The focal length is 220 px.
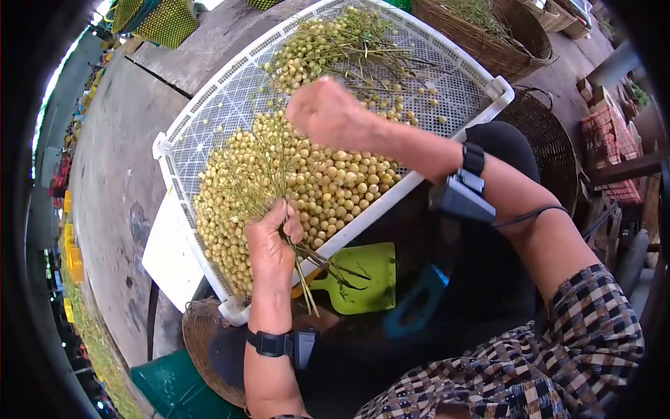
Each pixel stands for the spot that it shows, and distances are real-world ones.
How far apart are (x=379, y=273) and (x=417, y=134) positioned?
1.908ft

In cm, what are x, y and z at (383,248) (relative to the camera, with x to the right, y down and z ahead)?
(11.2, 12.1, 68.8)

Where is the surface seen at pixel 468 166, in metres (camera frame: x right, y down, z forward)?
(0.118, -0.045, 0.186)

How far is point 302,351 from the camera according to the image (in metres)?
0.248

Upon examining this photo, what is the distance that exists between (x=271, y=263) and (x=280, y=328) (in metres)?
0.092

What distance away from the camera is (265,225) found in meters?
0.261

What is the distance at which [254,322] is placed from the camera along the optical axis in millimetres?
243

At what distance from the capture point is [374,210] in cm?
35.2

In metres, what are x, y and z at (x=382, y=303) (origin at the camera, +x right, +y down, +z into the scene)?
(0.115, 0.316, 0.685)

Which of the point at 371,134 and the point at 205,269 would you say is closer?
the point at 371,134

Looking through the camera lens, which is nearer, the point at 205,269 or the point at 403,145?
the point at 403,145

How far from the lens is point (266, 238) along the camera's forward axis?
0.837ft

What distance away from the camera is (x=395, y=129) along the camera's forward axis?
0.195 metres

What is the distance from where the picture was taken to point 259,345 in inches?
9.20

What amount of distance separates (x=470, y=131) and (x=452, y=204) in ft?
0.771

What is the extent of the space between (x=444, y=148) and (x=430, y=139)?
16 mm

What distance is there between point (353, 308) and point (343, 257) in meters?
0.180

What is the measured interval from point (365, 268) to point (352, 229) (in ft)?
1.272

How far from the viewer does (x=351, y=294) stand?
0.703m

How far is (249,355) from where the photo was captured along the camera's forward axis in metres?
0.234
